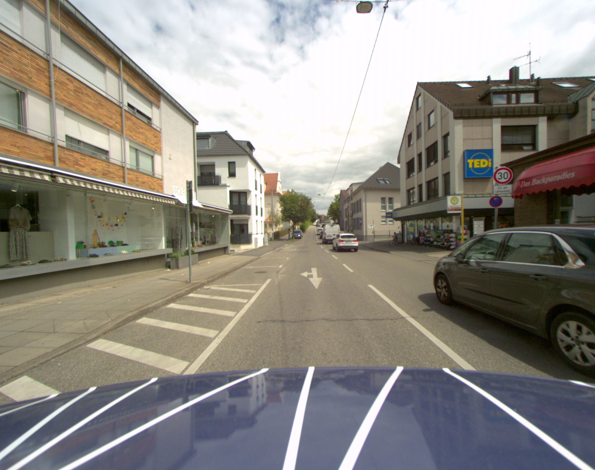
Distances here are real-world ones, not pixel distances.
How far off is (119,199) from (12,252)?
280 centimetres

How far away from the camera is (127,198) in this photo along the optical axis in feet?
29.3

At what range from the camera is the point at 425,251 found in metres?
19.7

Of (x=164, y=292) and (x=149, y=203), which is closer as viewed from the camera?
(x=164, y=292)

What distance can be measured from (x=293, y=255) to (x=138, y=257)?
12.8 meters

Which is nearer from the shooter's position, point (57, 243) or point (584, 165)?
point (584, 165)

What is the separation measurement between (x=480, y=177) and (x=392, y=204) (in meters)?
22.8

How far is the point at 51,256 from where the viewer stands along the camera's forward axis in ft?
25.4

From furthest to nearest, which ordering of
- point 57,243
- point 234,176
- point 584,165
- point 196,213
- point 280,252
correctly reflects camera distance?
point 234,176 > point 280,252 > point 196,213 > point 57,243 > point 584,165

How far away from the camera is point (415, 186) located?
86.9 ft

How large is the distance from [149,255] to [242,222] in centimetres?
1799

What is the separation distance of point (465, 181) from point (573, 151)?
1191 cm

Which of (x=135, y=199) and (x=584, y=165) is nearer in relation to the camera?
(x=584, y=165)

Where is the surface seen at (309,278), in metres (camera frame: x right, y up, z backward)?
(0.52, -1.67, -10.02)

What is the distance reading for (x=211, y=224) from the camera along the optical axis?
64.2 ft

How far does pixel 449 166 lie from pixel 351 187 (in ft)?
109

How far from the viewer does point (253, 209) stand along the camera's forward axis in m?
28.5

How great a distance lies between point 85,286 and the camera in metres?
7.98

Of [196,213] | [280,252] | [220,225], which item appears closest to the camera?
[196,213]

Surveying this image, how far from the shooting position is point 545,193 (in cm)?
732

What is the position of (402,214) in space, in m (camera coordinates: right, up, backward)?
(11.35, 2.22, -27.34)

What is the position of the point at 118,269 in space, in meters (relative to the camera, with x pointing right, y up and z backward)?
(-6.02, -1.17, -9.24)

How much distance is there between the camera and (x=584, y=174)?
6.23 metres
